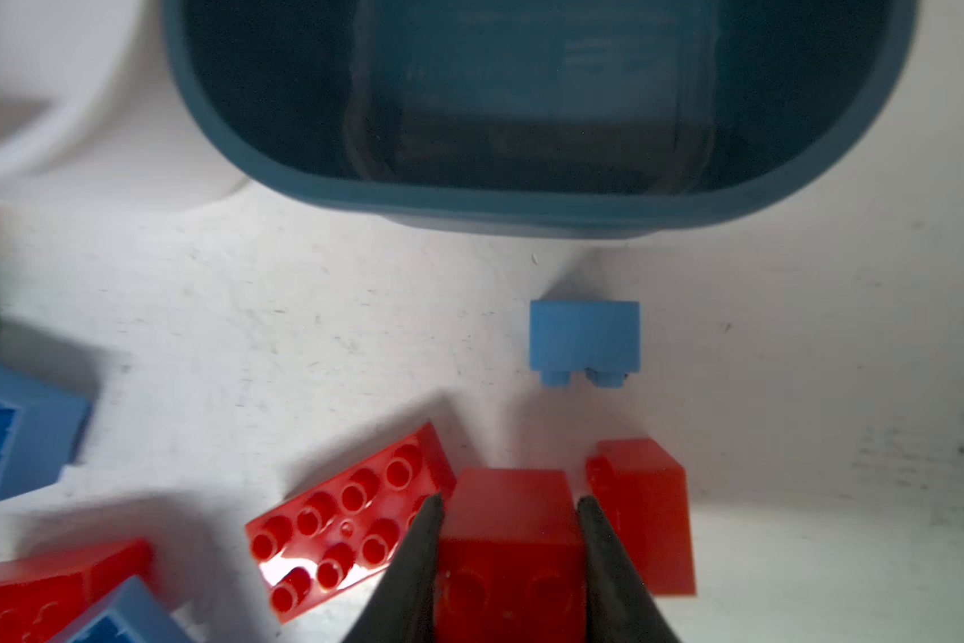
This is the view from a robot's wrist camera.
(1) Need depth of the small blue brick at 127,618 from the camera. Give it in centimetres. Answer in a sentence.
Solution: Looking through the camera, the small blue brick at 127,618 is about 11.3 centimetres away.
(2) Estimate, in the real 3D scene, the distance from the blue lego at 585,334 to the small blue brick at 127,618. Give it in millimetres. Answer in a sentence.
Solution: Going straight from the blue lego at 585,334 to the small blue brick at 127,618 covers 157 millimetres.
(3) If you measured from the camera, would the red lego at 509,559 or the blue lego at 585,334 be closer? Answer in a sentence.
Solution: Out of the red lego at 509,559 and the blue lego at 585,334, closest to the camera is the red lego.
